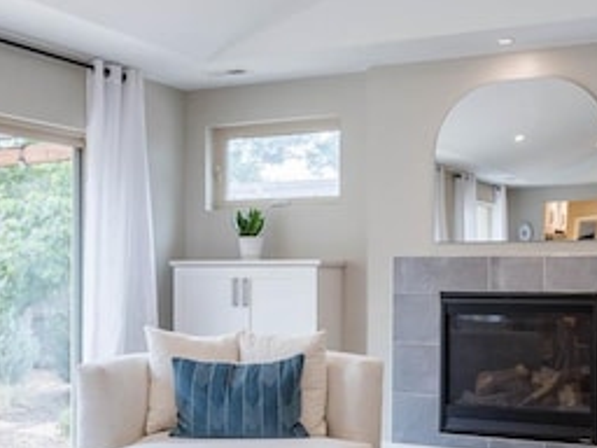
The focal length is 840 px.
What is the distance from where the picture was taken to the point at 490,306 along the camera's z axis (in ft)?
15.6

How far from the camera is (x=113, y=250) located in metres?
5.11

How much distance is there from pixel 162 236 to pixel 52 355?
1156 mm

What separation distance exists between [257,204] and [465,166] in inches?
62.0

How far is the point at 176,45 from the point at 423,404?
2519mm

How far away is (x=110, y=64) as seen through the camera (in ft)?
17.3

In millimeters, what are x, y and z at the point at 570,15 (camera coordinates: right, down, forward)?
(1360, -1035, 4165)

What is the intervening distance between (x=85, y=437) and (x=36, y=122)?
2207 mm

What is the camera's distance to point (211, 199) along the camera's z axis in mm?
5986

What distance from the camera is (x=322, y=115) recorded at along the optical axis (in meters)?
5.59

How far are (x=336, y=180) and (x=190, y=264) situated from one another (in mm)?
1113

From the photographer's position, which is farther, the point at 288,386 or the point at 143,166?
the point at 143,166

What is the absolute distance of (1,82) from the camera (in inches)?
183

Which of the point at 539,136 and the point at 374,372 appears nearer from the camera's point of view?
the point at 374,372

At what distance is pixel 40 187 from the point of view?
5.03 m

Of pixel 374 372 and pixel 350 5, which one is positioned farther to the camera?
pixel 350 5

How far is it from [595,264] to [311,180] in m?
2.02

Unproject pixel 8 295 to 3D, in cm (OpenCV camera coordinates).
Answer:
(-160, 41, 478)

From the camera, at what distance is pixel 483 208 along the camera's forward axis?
487 cm

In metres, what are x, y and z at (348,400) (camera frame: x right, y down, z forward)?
(0.21, 0.74, 3.48)

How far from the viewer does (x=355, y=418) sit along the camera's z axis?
3.44m
